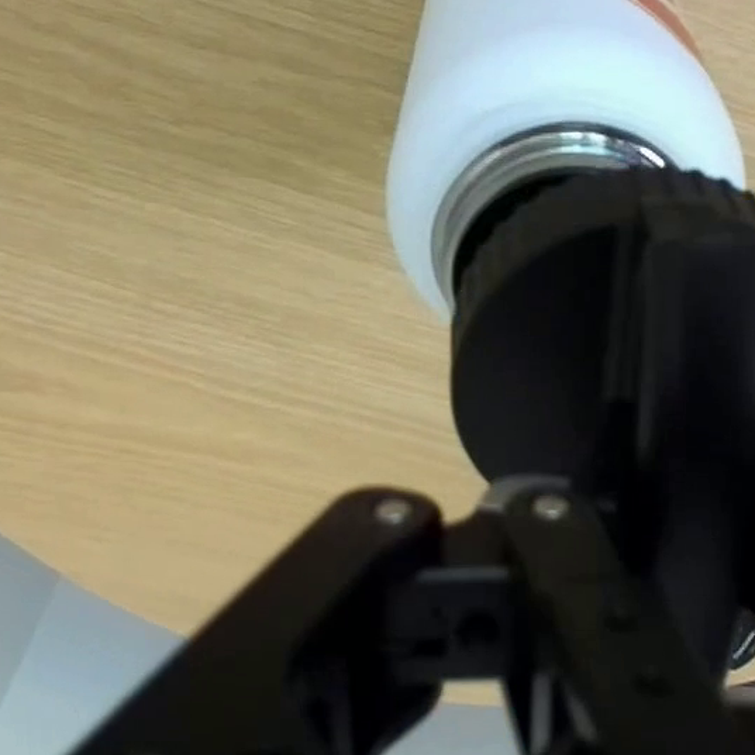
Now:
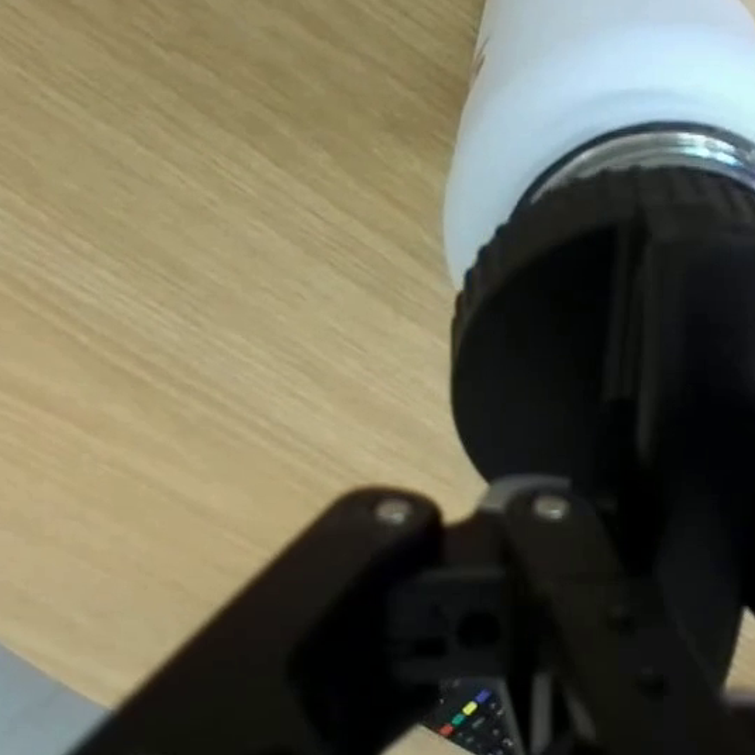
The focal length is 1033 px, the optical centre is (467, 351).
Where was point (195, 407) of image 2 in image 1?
[307, 416]
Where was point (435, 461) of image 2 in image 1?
hidden
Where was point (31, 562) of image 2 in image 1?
[219, 578]
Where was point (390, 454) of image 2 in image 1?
hidden
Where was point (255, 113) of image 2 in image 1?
[271, 155]
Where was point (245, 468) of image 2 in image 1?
[367, 455]
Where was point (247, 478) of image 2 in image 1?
[371, 463]
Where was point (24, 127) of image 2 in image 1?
[90, 226]
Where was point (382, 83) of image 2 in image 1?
[368, 95]
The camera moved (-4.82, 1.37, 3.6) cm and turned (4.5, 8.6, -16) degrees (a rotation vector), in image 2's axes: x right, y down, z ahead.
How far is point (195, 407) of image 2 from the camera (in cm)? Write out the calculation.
In image 1: (307, 416)
Lens distortion: small
Corrected for the turn = (307, 416) rotated by (-4.5, -8.6, 16) degrees = (120, 430)
Parallax in x = 120 - 195 = -75 px
Pixels from centre = 120 - 467 = -347 px
Depth = (focal length * move right - pixels from centre * move ahead) / parallax = (1033 * (-4.82) - (-347) * 3.6) / (-75) = (-4979.06 - (-1249.2)) / (-75) = -3729.86 / (-75) = 49.7 cm
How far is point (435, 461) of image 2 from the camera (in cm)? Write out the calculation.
In image 1: hidden, so can't triangulate
Estimated depth ~ 50.4 cm
